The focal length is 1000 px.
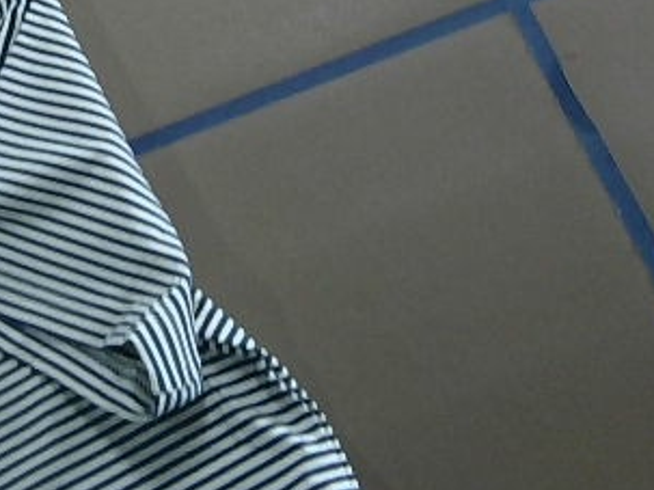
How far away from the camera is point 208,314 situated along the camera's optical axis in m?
0.45

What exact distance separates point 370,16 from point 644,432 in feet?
0.73

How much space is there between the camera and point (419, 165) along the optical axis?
472mm

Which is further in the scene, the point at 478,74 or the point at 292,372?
the point at 478,74

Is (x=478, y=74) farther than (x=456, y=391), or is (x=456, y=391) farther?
(x=478, y=74)

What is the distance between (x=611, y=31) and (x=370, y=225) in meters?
0.15

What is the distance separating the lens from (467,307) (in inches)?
17.94

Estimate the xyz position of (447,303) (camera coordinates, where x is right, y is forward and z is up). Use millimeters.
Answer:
(53, 456, -25)

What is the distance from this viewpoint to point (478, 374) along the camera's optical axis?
0.45 meters

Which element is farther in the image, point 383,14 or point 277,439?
point 383,14

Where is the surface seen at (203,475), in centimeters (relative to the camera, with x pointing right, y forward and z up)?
(-5.3, 43.5, -9.9)

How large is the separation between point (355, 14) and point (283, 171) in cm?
8.9

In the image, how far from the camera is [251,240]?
1.527 feet

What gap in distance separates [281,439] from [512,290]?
0.12m

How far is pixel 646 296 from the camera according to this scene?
17.93 inches

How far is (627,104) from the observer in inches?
18.82

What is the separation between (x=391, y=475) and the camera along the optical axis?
438 mm

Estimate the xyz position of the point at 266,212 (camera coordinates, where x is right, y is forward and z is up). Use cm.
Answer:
(-2.8, 46.8, 1.5)

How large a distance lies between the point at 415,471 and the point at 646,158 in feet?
0.57

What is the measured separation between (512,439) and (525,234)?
8.9 cm

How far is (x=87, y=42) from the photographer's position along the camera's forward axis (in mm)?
495
